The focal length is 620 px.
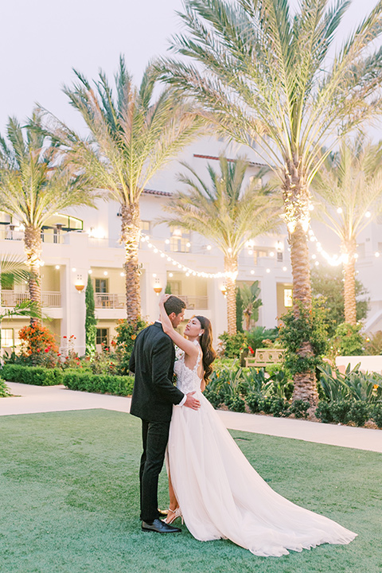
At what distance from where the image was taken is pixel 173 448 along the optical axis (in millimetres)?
4918

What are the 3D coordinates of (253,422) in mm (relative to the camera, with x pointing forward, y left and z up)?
(11125, -1117, -2427)

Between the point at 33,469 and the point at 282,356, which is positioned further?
the point at 282,356

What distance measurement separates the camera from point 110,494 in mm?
6031

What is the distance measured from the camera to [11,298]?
33.5 m

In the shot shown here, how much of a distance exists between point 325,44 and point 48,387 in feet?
43.7

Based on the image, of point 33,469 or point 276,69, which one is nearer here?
point 33,469

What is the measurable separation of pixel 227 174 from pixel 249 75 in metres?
15.1

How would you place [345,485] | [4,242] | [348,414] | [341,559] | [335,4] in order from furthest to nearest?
[4,242] > [335,4] > [348,414] > [345,485] > [341,559]

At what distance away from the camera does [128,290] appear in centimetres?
1873

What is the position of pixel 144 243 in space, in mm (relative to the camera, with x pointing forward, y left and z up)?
(36094, 2701, 2517)

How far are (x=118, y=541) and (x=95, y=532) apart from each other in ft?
0.99

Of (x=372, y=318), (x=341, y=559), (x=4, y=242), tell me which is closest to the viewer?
(x=341, y=559)

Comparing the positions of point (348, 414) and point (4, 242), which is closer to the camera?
point (348, 414)

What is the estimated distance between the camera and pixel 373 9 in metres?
12.4

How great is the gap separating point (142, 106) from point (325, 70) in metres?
6.18

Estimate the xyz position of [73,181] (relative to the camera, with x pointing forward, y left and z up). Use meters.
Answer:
(23.33, 4.40, 3.92)

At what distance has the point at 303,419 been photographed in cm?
1170

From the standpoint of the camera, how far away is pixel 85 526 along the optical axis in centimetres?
500

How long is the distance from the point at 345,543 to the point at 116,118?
15.5 metres

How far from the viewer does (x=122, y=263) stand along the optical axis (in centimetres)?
3538

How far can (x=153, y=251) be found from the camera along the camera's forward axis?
35.6 metres

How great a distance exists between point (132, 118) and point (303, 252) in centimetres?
705
